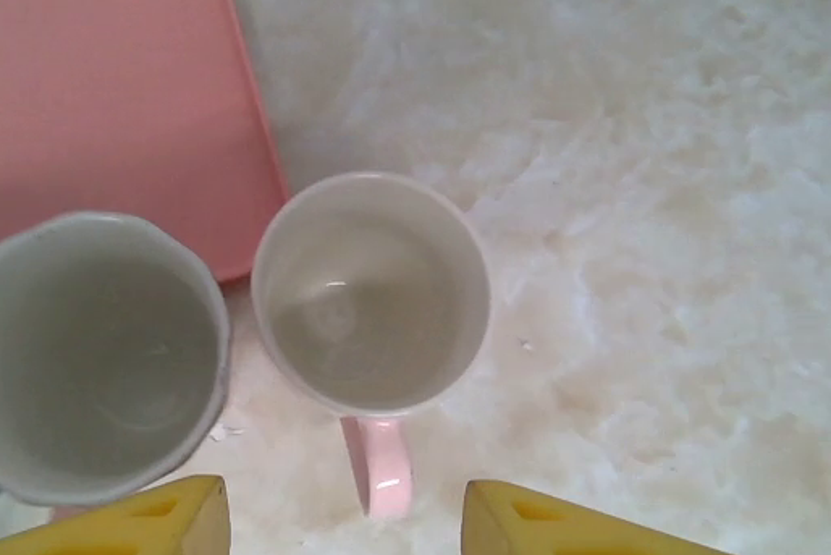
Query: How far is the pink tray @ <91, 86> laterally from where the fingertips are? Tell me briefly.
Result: Should be 0.128 meters to the left.
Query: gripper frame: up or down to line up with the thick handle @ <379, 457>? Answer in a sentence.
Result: Move down.
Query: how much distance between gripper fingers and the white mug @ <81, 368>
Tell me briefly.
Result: Estimated at 0.193 meters.
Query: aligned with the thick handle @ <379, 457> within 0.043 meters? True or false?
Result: False
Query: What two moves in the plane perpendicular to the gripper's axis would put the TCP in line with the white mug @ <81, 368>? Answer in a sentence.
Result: You'd move 0.107 meters to the left and 0.073 meters down.
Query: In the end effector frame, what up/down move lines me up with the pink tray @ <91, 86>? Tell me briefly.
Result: 0.019 meters up in the wrist view.
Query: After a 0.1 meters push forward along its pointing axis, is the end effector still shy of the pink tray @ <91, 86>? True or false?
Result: True
